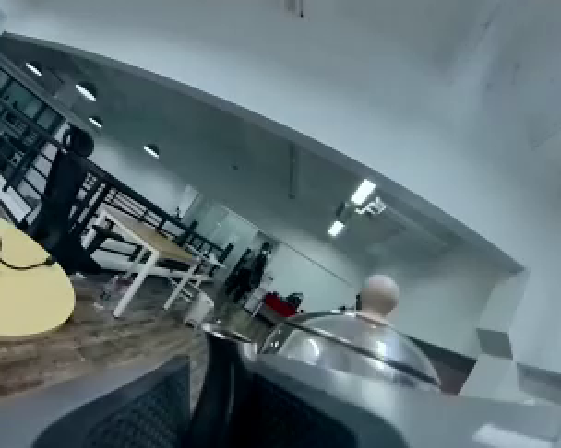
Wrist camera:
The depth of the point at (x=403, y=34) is 2.25 metres.
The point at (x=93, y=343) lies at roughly 1.50 metres from the camera.
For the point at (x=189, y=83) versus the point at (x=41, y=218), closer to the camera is the point at (x=41, y=218).
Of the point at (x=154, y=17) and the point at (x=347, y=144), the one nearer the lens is the point at (x=347, y=144).
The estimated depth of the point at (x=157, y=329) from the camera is 2.44 metres.
